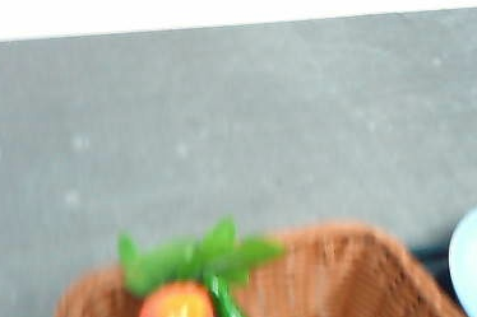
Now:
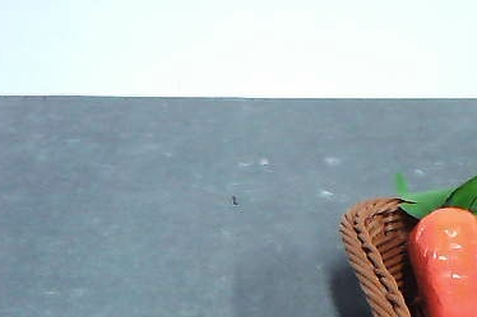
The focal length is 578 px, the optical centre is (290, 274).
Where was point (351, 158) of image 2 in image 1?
[103, 136]
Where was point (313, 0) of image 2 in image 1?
out of view
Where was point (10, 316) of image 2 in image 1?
out of view
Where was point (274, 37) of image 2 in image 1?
out of view
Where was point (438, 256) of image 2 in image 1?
out of view
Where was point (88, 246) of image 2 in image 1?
out of view
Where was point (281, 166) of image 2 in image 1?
[17, 159]
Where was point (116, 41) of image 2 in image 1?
out of view
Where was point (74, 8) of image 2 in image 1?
out of view
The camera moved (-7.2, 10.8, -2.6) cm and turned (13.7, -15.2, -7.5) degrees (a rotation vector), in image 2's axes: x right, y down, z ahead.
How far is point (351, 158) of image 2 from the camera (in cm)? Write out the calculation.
Match in image 1: (103, 136)
Lens distortion: small
Without the rotation = (103, 136) rotated by (-13.7, 15.2, 7.5) degrees = (275, 268)
Parallax in y = 268 − 158 = 110 px
Pixels from centre = 268 − 274 = -6 px
Depth = (focal length × move down − pixels from centre × move ahead) ÷ parallax = (578 × 10.8 − (-6) × (-2.6)) ÷ 110 = (6242.4 − 15.6) ÷ 110 = 6226.8 ÷ 110 = 56.6 cm
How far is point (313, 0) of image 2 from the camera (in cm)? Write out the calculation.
Match in image 1: out of view, so can't triangulate
Estimated depth ≈ 66.2 cm
